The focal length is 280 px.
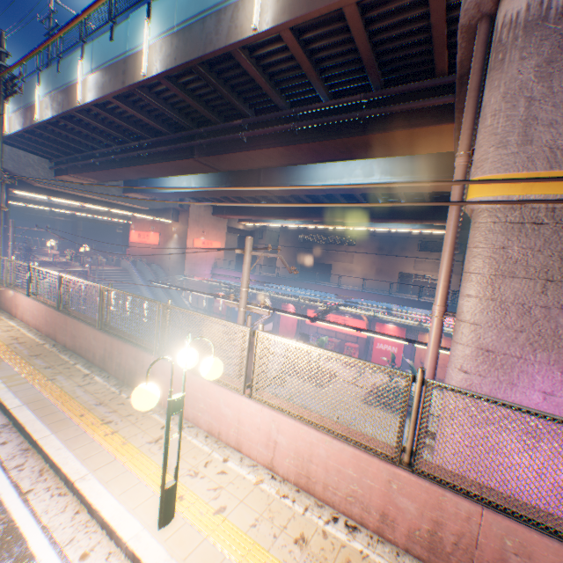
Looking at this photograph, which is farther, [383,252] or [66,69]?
[383,252]

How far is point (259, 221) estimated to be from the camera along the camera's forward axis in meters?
39.1

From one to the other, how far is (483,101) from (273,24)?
578cm

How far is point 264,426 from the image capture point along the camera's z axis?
4637 millimetres

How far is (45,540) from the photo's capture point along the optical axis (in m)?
3.41

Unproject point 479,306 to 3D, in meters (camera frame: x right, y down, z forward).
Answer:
(3.12, 0.39, 4.43)

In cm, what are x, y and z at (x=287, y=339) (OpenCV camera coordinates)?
(9, 89, 430)

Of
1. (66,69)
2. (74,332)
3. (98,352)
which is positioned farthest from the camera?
(66,69)

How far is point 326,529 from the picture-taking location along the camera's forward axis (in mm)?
3729

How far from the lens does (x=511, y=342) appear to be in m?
4.22

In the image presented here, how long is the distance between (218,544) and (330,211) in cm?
2696

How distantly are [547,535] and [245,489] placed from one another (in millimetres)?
3543

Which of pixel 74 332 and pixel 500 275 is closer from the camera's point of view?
pixel 500 275

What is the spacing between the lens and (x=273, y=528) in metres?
3.66

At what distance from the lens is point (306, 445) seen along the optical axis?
422 centimetres

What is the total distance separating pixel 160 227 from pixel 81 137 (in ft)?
64.9

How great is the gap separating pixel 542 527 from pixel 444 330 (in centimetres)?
1275

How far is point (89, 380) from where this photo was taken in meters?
6.88

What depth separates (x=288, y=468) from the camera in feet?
14.4

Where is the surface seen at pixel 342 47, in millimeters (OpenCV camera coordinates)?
(1721, -6601, 7926)

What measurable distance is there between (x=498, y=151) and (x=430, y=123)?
5110mm

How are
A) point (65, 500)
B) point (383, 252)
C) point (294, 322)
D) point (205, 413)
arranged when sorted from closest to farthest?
point (65, 500), point (205, 413), point (294, 322), point (383, 252)

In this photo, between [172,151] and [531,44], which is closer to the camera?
[531,44]
